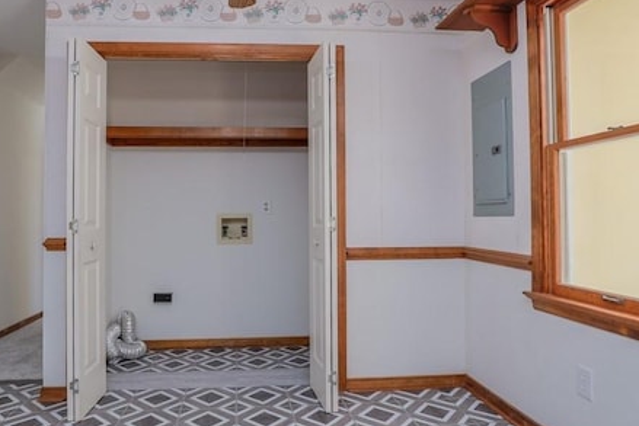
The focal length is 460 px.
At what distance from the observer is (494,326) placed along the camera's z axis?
282cm

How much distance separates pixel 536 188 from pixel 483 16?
0.95 metres

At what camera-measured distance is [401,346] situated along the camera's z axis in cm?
304

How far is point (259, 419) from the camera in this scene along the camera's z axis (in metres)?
2.51

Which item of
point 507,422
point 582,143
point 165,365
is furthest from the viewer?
point 165,365

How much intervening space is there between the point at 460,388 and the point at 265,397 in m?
1.25

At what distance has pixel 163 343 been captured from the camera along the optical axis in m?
3.75

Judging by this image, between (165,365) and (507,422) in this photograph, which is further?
(165,365)

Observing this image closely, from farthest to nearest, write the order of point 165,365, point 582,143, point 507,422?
point 165,365, point 507,422, point 582,143

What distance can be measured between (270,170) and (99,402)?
218 centimetres

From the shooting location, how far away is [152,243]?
149 inches

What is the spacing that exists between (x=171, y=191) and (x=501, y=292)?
2.60 m

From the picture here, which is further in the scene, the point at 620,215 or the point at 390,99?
the point at 390,99

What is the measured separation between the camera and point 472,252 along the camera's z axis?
9.90ft

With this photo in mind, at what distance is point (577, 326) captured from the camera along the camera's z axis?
217 cm

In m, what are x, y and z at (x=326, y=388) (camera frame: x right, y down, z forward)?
(0.03, 0.99, 2.63)

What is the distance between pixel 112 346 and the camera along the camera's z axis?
329 centimetres

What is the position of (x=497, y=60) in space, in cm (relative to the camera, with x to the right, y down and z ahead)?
(100, -88, 278)

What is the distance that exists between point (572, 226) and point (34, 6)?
11.3 feet

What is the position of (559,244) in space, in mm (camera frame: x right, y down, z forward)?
(1129, 152, 2351)

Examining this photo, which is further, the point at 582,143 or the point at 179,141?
the point at 179,141

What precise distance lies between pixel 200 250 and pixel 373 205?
165 centimetres

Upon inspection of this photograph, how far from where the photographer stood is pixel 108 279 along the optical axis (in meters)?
3.66
